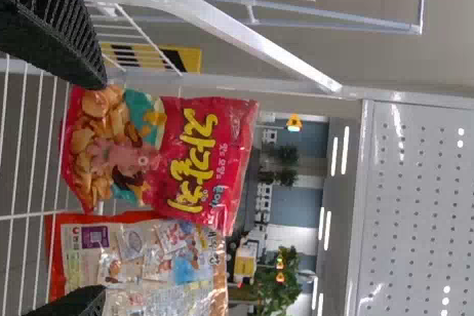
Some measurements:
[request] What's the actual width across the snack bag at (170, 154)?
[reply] 0.129 m
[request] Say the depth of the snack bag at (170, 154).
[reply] 0.452 m
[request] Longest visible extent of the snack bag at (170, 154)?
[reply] 0.212 m
